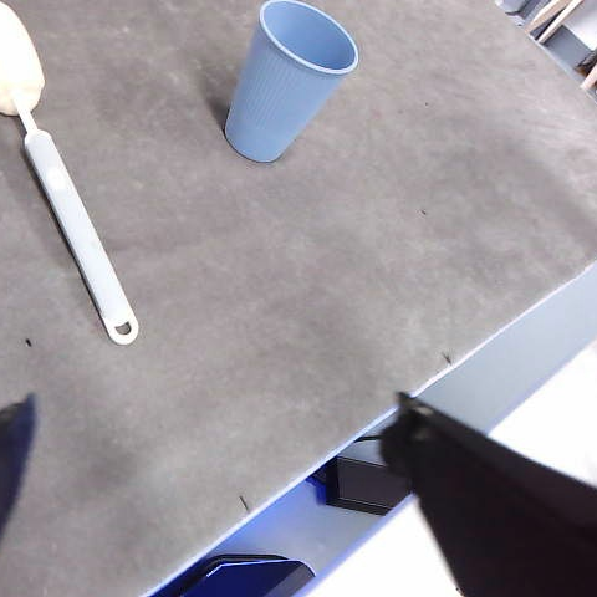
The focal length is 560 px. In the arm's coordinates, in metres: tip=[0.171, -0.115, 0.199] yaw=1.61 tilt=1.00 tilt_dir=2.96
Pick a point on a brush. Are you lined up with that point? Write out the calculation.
Brush: pixel (51, 174)
Spot straight below the gripper: (91, 563)
Gap right in the picture ≈ -0.059 m
Gap up in the picture ≈ 0.234 m
Picture right, in the arm's axes = (cos(yaw), sin(yaw)) = (cos(1.61), sin(1.61)) = (-0.039, 0.999)
Picture up, in the arm's axes = (-sin(yaw), cos(yaw)) = (-0.999, -0.039)
Move = gap right × picture right + gap up × picture up = -0.059 × (-0.039, 0.999) + 0.234 × (-0.999, -0.039) = (-0.231, -0.068) m
Goal = tip + move = (0.171, -0.115) + (-0.231, -0.068) = (-0.060, -0.183) m
Distance to move = √((-0.231)² + (-0.068)²) = 0.241 m
Lined up (within 0.02 m)? 0.241 ≥ 0.02, so no
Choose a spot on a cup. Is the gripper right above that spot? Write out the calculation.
Cup: pixel (287, 81)
Spot straight below the gripper: (91, 563)
Gap right in the picture ≈ 0.095 m
Gap up in the picture ≈ 0.321 m
Picture right, in the arm's axes = (cos(yaw), sin(yaw)) = (cos(1.61), sin(1.61)) = (-0.039, 0.999)
Picture up, in the arm's axes = (-sin(yaw), cos(yaw)) = (-0.999, -0.039)
Move = gap right × picture right + gap up × picture up = 0.095 × (-0.039, 0.999) + 0.321 × (-0.999, -0.039) = (-0.324, 0.082) m
Goal = tip + move = (0.171, -0.115) + (-0.324, 0.082) = (-0.153, -0.033) m
Distance to move = √((-0.324)² + 0.082²) = 0.334 m
Lined up (within 0.02 m)? 0.334 ≥ 0.02, so no
